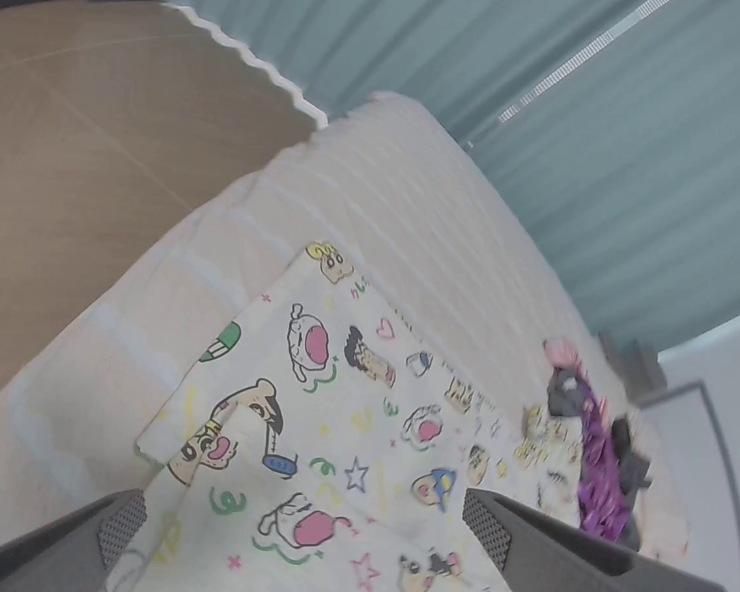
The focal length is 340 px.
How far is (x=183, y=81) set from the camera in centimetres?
99.9

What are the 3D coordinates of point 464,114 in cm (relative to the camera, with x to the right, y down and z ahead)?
(42.2, -77.8, 138.5)

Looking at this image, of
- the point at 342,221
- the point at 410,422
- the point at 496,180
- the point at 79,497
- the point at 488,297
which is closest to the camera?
the point at 79,497

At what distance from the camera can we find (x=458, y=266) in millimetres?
560

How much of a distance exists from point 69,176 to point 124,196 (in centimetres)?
13.7

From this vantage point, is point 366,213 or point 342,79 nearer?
point 366,213

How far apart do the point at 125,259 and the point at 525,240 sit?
1190 millimetres

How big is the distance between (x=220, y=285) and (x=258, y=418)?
0.329 ft

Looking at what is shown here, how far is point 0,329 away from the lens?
13.63 inches

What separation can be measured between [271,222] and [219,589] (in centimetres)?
28.1

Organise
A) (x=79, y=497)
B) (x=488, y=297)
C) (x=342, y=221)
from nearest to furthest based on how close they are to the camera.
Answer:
1. (x=79, y=497)
2. (x=342, y=221)
3. (x=488, y=297)

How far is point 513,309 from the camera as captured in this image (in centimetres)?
67.1

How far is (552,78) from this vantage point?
119.9 centimetres

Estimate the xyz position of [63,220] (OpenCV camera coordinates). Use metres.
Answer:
(-0.606, -0.174, 0.507)

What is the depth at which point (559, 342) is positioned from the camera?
0.726m

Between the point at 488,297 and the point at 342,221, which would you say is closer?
the point at 342,221

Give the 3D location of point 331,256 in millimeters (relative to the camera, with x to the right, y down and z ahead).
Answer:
(-35, -36, 308)

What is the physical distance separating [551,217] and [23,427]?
5.984 feet

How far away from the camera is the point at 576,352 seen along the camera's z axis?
27.80 inches

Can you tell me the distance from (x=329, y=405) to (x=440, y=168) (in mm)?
721

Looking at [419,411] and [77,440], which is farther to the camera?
[419,411]

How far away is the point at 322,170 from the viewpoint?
1.376 ft

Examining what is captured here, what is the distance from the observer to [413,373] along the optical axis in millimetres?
325
